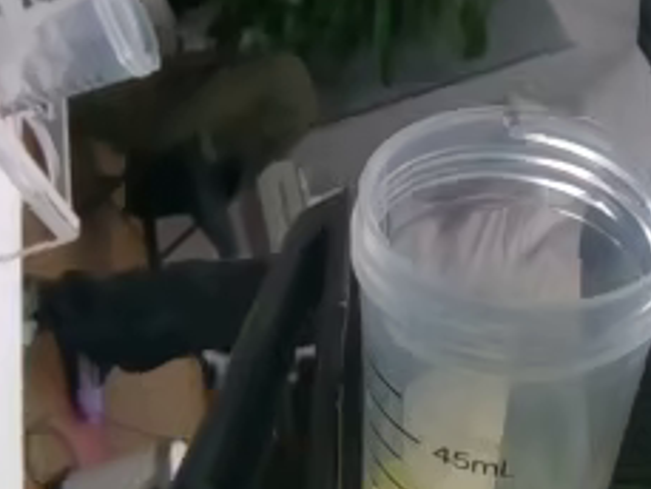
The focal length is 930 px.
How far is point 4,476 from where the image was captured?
0.373 meters

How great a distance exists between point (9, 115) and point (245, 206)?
10.300 feet

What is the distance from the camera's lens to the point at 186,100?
8.286 feet

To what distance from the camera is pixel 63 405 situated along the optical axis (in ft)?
7.493

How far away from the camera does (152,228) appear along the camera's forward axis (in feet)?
10.861

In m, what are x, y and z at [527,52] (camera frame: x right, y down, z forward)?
(0.738, -0.694, 3.320)

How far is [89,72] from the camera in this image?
0.289 metres

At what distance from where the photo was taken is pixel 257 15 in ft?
9.582

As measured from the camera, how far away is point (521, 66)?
10.874ft

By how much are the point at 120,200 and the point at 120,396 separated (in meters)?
0.827

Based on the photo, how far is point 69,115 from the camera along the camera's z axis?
257.7 centimetres

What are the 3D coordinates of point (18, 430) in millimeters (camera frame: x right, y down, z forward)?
(-128, 79, 398)

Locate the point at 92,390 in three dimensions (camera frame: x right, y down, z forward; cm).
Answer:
(-61.0, 39.0, 249.6)

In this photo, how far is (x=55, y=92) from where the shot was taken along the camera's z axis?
0.963 feet

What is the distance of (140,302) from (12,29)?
6.607 ft
